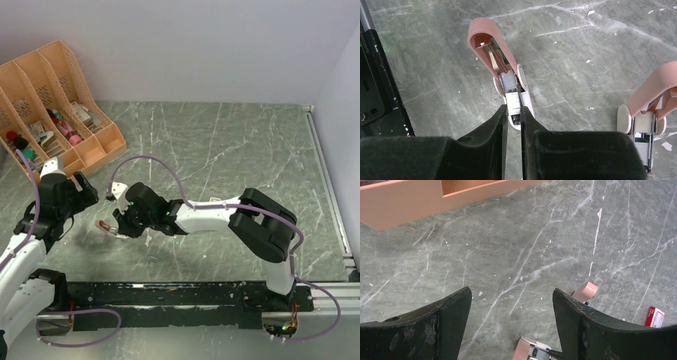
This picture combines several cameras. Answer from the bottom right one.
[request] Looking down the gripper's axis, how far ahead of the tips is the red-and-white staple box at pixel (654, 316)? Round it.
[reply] Looks like 7 cm.
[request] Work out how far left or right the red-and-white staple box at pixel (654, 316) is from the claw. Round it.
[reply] 31 cm to the right.
